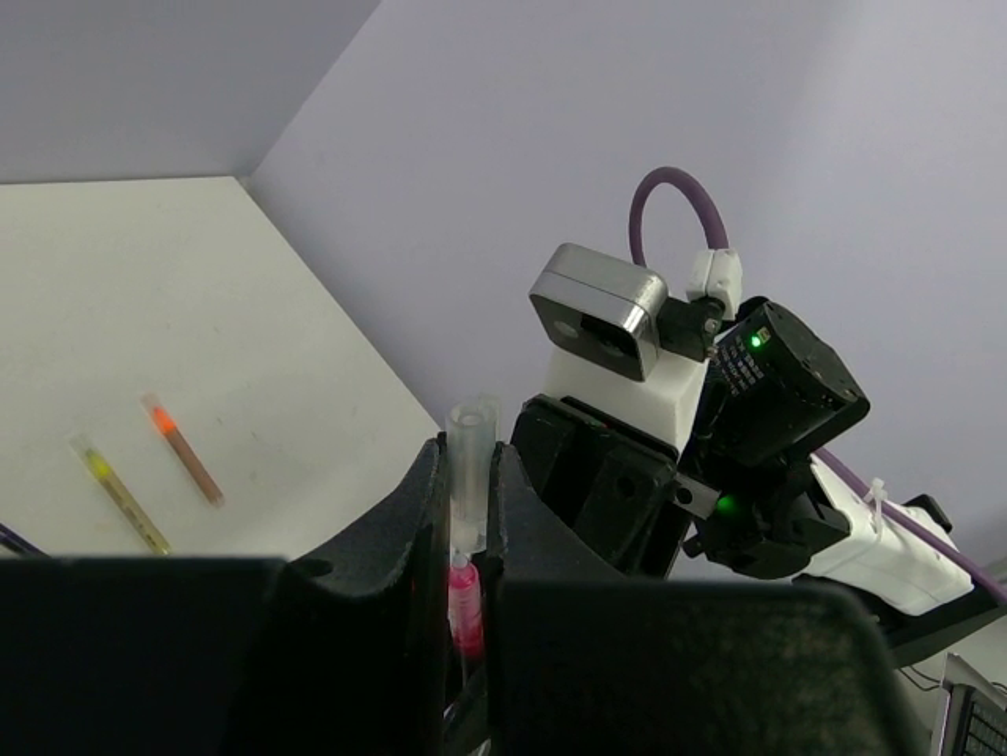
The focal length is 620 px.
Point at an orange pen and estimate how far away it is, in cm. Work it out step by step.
Position in the image: (162, 421)
Opposite edges: (146, 397), (221, 504)
Size in pixels = sqrt((221 - 146)**2 + (504 - 397)**2) = 131 px
True size ~ 12.1 cm
Depth = focal length * true size / size in pixels = 620 * 12.1 / 131 = 57.3 cm
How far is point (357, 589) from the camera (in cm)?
6.5
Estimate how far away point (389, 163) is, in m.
0.811
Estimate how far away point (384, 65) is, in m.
0.772
